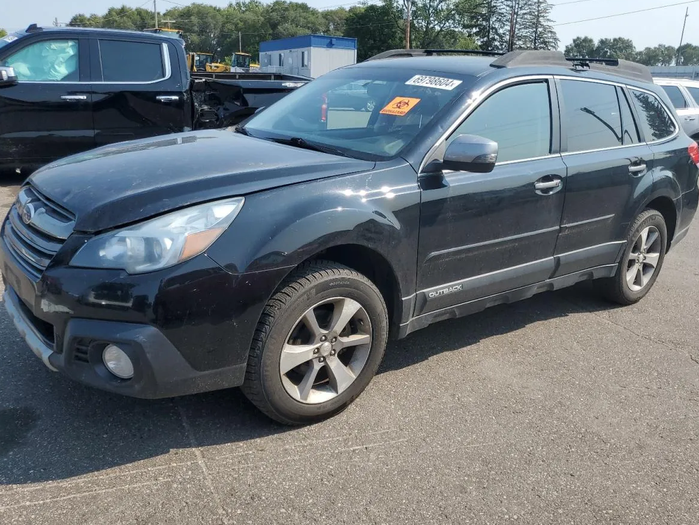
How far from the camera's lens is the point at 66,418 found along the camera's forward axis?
9.54 ft

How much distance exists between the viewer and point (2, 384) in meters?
3.16

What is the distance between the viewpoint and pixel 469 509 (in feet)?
8.14

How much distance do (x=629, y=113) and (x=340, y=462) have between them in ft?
11.1

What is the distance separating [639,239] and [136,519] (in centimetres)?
398

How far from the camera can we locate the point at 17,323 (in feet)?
9.49

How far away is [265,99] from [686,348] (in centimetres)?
637

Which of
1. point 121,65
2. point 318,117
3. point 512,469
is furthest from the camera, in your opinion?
point 121,65

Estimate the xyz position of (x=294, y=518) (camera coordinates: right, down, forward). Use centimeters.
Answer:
(-21, 96, 237)

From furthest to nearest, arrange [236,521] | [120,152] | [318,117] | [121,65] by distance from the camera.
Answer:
1. [121,65]
2. [318,117]
3. [120,152]
4. [236,521]

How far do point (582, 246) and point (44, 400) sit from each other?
333 cm

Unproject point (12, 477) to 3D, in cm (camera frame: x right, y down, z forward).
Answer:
(-132, 84, 249)

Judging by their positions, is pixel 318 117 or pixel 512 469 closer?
pixel 512 469

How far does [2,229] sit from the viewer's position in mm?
3292

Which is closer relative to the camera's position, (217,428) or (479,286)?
(217,428)

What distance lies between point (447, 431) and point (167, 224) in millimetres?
1619

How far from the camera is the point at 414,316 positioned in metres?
3.34

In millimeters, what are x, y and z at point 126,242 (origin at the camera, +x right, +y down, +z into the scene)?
(-880, -78, 2495)

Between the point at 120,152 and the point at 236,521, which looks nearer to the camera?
the point at 236,521

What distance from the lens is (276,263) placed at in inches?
105

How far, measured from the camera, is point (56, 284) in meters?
2.53

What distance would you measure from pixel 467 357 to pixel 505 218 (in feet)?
2.97

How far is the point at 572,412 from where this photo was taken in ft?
10.8
